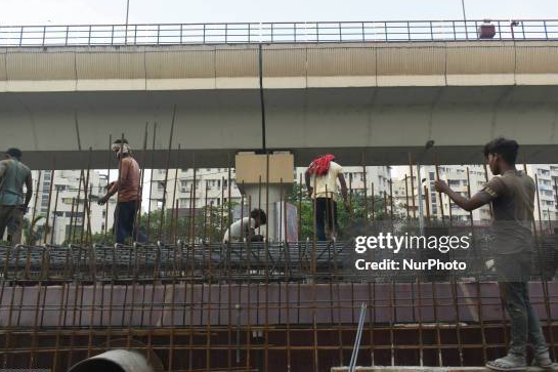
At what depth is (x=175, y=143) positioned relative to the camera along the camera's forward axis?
14.3 metres

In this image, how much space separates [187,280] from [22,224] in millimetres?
4338

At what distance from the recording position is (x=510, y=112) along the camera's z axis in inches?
556

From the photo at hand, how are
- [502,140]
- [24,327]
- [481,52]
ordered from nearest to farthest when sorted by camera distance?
[502,140] < [24,327] < [481,52]

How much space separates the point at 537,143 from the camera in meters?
14.1

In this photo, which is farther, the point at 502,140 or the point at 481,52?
the point at 481,52

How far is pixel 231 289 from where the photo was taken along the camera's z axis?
5.99 meters

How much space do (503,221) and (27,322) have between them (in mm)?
5465

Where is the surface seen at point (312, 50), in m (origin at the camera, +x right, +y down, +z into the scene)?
(0.89, -3.56, 13.37)

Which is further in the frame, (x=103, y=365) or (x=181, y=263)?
(x=181, y=263)

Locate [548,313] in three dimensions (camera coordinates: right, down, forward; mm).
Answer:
(2839, 1338, 5333)

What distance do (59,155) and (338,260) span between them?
424 inches

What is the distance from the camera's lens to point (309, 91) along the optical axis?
13.5 m

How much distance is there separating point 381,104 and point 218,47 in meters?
4.71

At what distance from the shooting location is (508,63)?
13.1 m

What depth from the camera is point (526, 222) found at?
4.84 meters

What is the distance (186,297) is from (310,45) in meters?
9.31

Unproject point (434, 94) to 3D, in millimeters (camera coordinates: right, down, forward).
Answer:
(4190, -2453, 13611)

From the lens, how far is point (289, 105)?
46.7ft

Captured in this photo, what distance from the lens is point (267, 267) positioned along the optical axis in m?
5.67

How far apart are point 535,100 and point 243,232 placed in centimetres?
999

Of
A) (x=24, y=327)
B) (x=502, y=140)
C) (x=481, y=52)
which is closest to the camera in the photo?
(x=502, y=140)

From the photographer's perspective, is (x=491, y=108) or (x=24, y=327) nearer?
(x=24, y=327)
